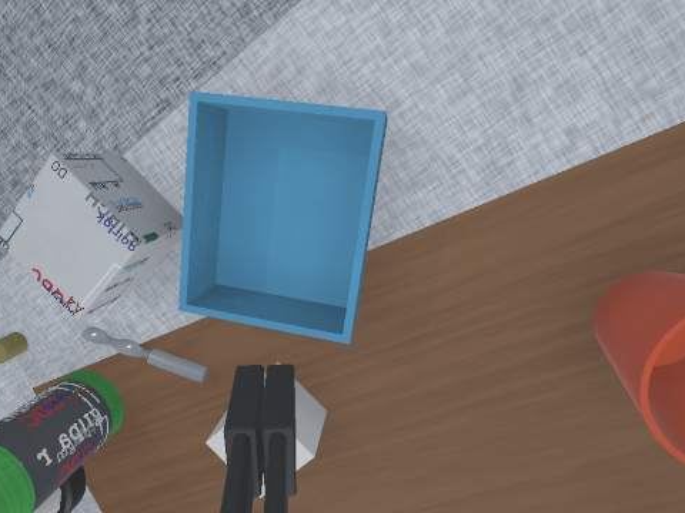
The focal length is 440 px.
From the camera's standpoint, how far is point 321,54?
26.6 centimetres

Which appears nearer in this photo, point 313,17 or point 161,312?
point 313,17

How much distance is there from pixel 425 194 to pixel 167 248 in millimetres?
176

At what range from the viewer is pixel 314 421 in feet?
0.971

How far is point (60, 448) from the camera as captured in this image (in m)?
0.273

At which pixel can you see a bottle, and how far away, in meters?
(26, 451), 0.253 meters

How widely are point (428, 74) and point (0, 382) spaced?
1.357ft

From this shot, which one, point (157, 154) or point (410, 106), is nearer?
point (410, 106)

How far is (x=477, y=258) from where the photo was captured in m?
0.282

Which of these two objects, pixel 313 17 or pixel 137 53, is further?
pixel 137 53

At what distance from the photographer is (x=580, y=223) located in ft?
0.888

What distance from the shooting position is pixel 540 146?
0.264 metres

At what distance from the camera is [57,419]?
282 millimetres

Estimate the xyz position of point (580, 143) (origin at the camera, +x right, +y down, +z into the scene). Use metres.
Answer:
(0.133, -0.064, 0.262)

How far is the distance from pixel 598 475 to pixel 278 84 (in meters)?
0.326

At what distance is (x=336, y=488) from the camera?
33.1cm

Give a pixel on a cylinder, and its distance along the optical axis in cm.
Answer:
(7, 348), 31.9 cm

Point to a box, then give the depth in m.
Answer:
[90,230], 0.238 m

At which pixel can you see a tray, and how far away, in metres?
(278, 211), 0.286 metres

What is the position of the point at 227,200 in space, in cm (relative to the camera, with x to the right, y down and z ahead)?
(-7.7, -3.8, 28.8)

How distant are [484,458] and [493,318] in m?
0.101
